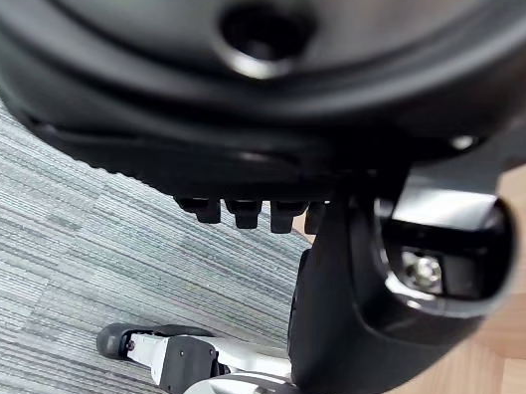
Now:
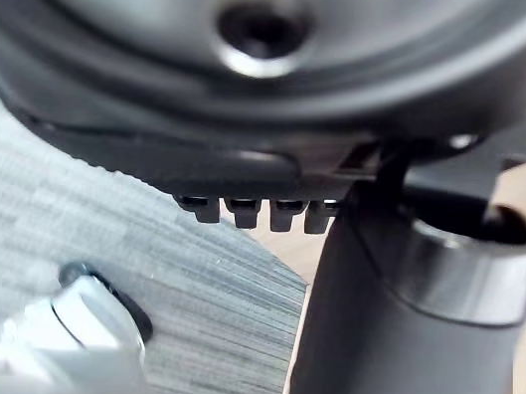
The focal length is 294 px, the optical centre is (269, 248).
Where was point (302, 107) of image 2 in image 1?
moved
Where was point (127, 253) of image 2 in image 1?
[184, 260]
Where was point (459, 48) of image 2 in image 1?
moved
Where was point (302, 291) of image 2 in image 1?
hidden
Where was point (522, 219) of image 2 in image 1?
on the gripper
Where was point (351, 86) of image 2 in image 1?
moved
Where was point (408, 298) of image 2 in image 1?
moved
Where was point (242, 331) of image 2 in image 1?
hidden
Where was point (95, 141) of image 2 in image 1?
on the gripper
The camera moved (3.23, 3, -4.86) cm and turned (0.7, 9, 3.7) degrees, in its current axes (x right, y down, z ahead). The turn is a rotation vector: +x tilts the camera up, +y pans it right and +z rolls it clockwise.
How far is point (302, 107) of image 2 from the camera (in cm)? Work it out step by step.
Match in image 1: it moved, so can't triangulate
Depth ≈ 4.3 cm
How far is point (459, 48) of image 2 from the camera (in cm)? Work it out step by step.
Match in image 1: it moved, so can't triangulate
Depth ≈ 3.9 cm
